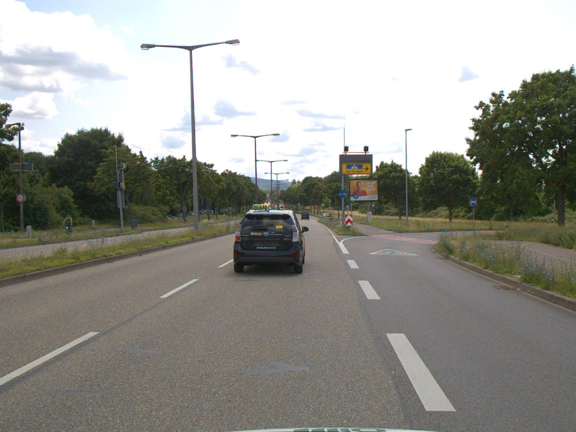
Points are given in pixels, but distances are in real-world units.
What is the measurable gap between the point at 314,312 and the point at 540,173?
122 feet

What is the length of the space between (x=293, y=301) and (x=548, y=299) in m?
4.66

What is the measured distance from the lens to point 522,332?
7.47m

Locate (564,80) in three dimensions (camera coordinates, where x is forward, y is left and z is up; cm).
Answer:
(4718, -2283, 1069)

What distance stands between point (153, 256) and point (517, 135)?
102ft

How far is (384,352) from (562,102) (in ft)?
135

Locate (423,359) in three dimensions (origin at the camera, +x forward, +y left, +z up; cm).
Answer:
(601, -141, -142)

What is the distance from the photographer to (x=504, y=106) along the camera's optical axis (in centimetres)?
4638

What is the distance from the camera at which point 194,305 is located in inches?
366

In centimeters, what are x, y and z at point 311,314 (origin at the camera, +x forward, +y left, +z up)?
(854, -34, -138)

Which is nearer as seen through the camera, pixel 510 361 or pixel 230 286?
pixel 510 361

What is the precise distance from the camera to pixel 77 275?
1347cm

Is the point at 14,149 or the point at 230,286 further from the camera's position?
the point at 14,149

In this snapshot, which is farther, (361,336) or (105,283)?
(105,283)

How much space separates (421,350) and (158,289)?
6244 millimetres

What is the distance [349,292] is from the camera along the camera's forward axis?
36.2 feet

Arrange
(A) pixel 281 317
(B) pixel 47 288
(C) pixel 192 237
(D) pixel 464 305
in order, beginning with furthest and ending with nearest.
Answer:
(C) pixel 192 237 > (B) pixel 47 288 > (D) pixel 464 305 > (A) pixel 281 317

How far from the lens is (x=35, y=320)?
26.5 ft

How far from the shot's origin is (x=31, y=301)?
385 inches

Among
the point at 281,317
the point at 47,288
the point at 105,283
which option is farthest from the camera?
the point at 105,283

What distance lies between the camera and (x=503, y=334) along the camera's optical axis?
23.7 feet

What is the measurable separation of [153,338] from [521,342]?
14.2 feet

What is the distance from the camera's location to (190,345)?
21.6 ft
